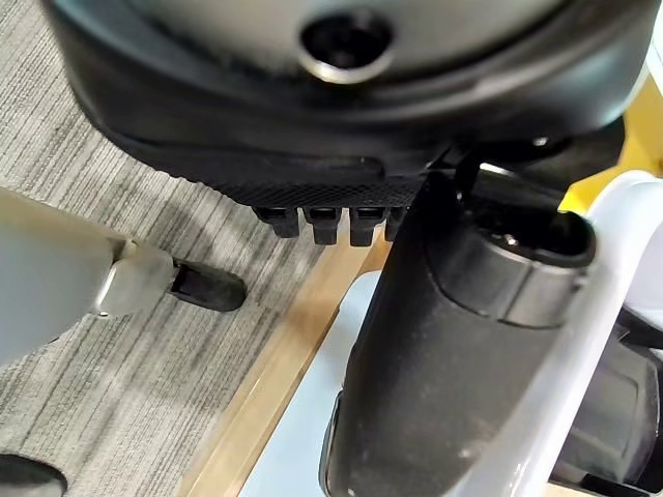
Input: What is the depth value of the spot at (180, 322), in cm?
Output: 51 centimeters.
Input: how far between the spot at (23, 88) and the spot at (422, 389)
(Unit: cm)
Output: 69 centimeters.
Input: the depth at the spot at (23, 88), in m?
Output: 0.45 meters.
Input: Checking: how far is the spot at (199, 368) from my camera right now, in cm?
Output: 53 centimeters.
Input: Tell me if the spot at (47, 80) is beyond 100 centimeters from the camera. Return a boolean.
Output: False
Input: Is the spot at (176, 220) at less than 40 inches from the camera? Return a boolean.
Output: True
